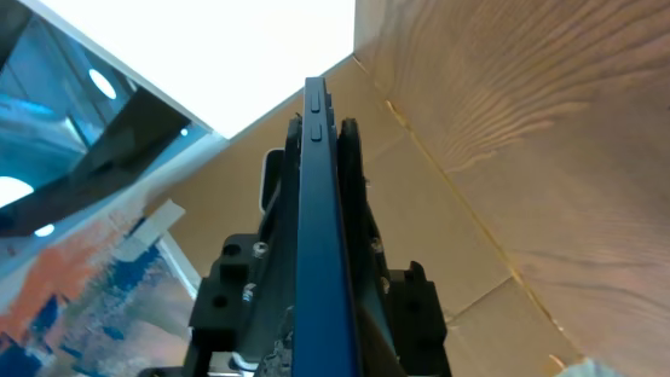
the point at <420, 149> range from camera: 88.0 cm
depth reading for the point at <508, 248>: 80.8 cm
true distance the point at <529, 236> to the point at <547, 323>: 30.9 cm
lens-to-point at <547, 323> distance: 86.0 cm
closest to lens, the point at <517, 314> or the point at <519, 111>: The point at <519, 111>
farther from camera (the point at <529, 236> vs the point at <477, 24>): The point at <529, 236>
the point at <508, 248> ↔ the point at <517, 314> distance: 16.7 cm
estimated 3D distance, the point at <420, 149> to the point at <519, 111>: 40.9 cm
